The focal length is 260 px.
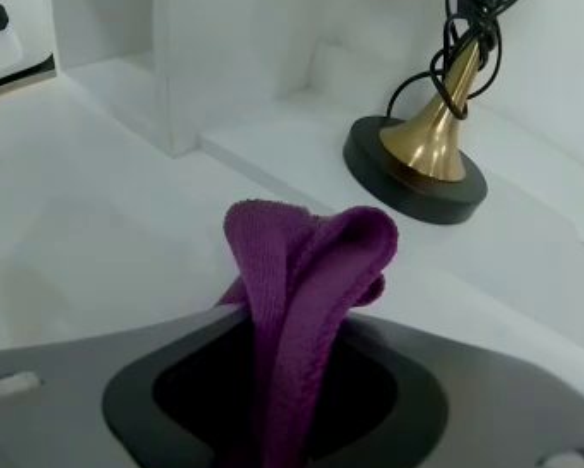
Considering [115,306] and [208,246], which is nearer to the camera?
[115,306]

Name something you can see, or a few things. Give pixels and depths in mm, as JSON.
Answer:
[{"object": "cloth", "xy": [295, 278], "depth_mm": 100}]

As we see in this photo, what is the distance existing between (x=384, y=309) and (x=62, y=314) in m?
0.171

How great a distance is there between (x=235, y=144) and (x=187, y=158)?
4.1cm

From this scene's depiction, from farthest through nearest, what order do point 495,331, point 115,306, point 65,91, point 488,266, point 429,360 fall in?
point 65,91
point 488,266
point 495,331
point 115,306
point 429,360

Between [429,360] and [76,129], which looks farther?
[76,129]

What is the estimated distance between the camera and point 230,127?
0.212m

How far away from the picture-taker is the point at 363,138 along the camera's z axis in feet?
0.648

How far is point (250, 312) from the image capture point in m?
0.098

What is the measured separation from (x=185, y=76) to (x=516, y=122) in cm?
34.4

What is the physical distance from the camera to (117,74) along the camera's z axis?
25.3cm

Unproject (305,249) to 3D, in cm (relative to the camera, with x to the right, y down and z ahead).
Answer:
(0.5, 0.6, 10.2)

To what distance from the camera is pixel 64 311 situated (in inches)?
4.19

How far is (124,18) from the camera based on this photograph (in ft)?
0.826

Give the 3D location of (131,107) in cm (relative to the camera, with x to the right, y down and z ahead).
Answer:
(-16.1, -12.0, 21.0)

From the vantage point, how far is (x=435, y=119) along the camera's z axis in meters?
0.171

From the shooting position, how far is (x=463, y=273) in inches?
6.32

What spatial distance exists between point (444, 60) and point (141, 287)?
0.259m
